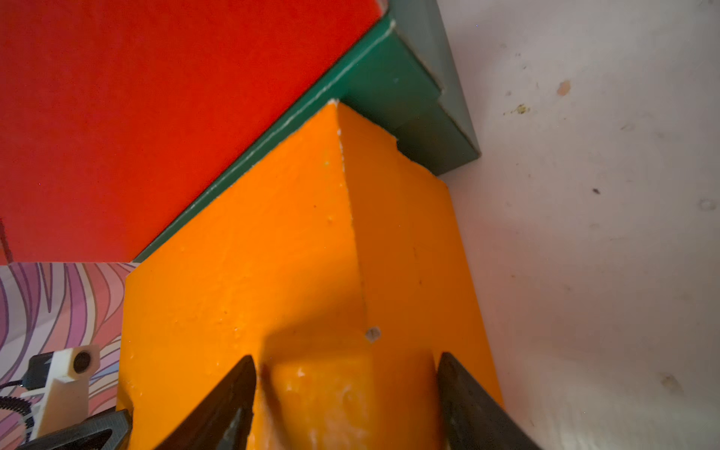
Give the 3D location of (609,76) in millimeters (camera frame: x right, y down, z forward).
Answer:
(134, -71, 129)

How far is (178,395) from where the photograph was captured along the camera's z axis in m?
0.150

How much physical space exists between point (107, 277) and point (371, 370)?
78.5 cm

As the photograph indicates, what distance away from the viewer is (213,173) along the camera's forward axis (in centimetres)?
12.6

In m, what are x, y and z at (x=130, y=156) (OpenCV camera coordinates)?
(-0.089, -0.026, 0.103)

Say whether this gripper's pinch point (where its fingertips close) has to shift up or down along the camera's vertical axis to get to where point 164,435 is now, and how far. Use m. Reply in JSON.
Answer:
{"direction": "down", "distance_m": 0.075}

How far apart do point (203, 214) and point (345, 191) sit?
4.10 inches

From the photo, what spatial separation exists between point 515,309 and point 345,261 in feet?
0.392

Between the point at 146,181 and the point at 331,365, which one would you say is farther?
the point at 146,181

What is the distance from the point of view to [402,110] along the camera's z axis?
0.103 meters

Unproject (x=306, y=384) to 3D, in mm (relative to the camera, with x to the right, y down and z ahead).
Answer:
(-14, 50, 84)

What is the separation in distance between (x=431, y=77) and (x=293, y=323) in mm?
97

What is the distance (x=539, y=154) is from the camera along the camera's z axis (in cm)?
14.4

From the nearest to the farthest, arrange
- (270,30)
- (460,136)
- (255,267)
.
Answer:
1. (270,30)
2. (255,267)
3. (460,136)

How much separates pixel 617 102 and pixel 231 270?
0.206 m

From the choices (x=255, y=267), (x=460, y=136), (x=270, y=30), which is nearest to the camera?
(x=270, y=30)

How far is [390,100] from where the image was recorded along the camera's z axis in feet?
0.320

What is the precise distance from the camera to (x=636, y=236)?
11.7 centimetres

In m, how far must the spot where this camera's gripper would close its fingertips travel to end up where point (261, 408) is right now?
0.037

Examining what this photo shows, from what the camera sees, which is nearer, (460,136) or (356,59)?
(356,59)

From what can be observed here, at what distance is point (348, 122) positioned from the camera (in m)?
0.092

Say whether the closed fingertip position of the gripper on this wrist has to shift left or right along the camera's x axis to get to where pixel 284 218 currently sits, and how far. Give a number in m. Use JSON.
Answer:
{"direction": "left", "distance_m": 0.026}

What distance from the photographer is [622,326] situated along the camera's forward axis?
116 mm

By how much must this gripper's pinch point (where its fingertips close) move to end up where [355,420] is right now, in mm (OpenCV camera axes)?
(1, 1, -23)

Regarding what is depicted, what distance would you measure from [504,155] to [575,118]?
0.116ft

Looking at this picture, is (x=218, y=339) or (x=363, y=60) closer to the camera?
(x=363, y=60)

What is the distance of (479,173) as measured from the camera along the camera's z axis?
6.43 inches
